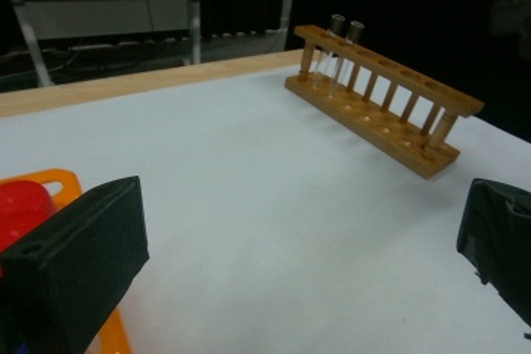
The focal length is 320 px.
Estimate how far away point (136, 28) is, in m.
1.596
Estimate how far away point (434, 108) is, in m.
0.369
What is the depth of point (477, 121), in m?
0.475
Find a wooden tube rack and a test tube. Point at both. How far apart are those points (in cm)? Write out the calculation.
Wooden tube rack: at (413, 143), depth ≈ 37.0 cm
Test tube: at (332, 27), depth ≈ 39.1 cm
Difference in the image plane ≈ 17.1 cm
Depth difference = 39.1 − 37.0 = 2.1 cm
Total distance = √(difference in the image plane² + depth difference²) = √(17.1² + 2.1²) = 17.2 cm
